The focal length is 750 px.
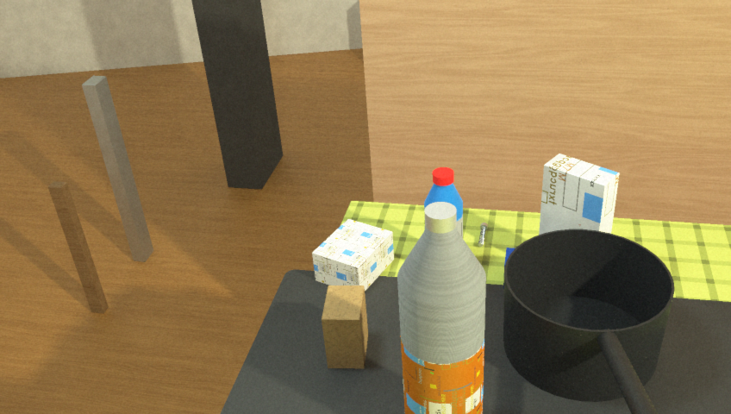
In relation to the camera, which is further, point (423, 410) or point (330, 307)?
point (330, 307)

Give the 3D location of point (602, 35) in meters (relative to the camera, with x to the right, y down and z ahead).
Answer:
(0.400, -0.289, 1.262)

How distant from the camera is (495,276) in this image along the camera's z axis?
1112mm

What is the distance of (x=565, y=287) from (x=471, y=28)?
0.506 metres

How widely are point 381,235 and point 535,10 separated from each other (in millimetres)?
479

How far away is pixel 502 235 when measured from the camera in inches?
47.17

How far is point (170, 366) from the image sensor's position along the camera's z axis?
7.258 feet

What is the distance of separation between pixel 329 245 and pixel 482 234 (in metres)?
0.251

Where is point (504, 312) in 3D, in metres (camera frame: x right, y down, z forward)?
(0.176, 0.134, 0.948)

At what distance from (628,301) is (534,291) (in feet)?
0.410

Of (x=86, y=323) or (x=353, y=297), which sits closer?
(x=353, y=297)

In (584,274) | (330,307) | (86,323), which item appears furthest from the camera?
(86,323)

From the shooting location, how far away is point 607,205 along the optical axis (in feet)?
3.278

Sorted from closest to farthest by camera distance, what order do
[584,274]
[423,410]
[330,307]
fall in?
[423,410] < [330,307] < [584,274]

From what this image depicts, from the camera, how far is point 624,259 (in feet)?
3.234

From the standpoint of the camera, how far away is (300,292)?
43.57 inches

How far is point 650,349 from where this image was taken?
87.5 cm

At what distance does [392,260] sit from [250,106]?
5.941ft

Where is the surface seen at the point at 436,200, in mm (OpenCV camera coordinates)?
(100, -9, 1054)

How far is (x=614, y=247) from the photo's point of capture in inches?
38.91

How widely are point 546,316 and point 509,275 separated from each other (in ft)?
0.346

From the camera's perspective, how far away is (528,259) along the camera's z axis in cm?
100.0

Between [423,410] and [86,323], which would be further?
[86,323]
